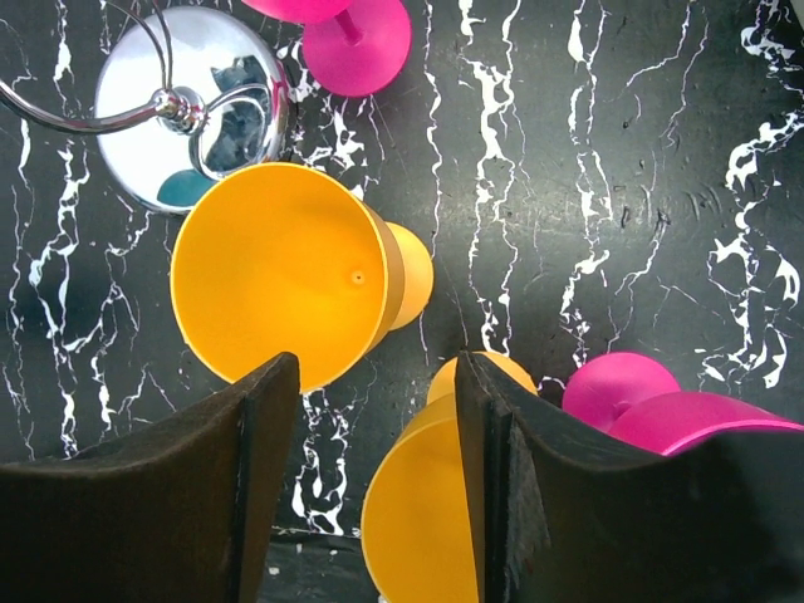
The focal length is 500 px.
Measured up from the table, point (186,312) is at 16.2 centimetres.
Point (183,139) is 2.1 centimetres above the table.
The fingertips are 18.4 centimetres off the table.
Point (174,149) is 2.1 centimetres above the table.
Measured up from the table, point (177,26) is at 2.1 centimetres.
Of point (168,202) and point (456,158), point (456,158) is lower.
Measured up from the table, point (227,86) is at 2.0 centimetres.
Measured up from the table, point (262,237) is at 13.1 centimetres.
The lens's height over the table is 32.8 centimetres.
